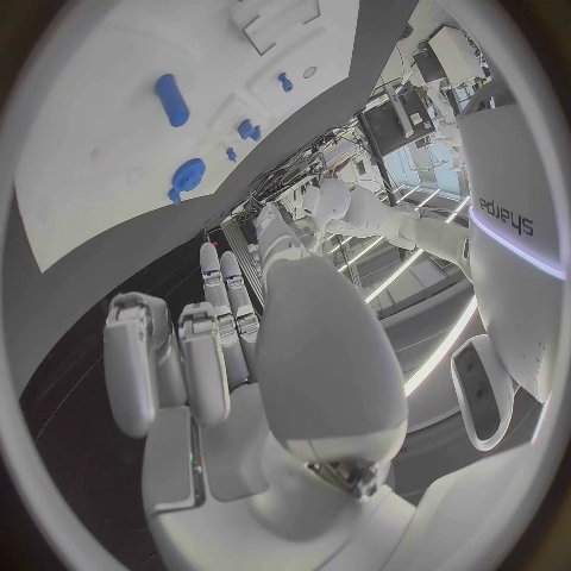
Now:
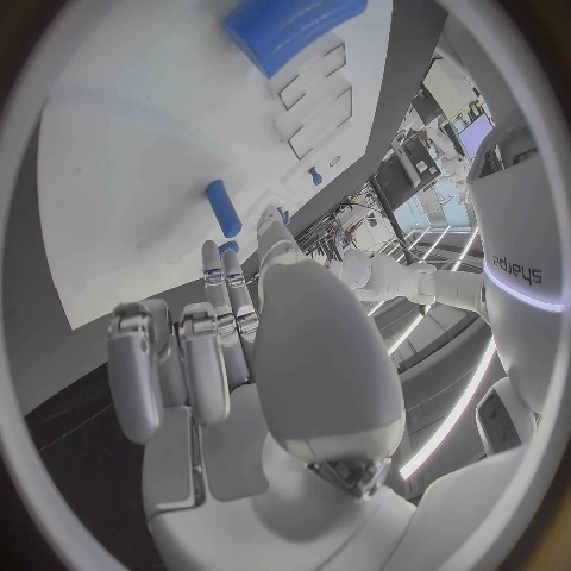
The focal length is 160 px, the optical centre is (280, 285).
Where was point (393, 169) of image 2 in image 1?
[385, 114]
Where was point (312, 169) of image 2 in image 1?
[282, 75]
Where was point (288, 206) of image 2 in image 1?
[258, 120]
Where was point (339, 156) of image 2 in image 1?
[315, 67]
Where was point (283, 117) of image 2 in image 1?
[238, 10]
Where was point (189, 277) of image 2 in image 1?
[155, 203]
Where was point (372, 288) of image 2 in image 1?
[351, 221]
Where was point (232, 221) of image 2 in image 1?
[179, 106]
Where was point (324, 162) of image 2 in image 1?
[296, 70]
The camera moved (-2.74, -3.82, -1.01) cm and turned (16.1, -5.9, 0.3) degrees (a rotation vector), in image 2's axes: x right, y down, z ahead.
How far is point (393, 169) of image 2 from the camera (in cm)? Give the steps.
Match in image 1: (385, 114)
Lens distortion: too large to triangulate
Depth ~ 100.1 cm
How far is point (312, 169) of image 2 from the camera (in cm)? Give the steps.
Match in image 1: (282, 75)
Lens distortion: too large to triangulate
Depth ~ 20.6 cm
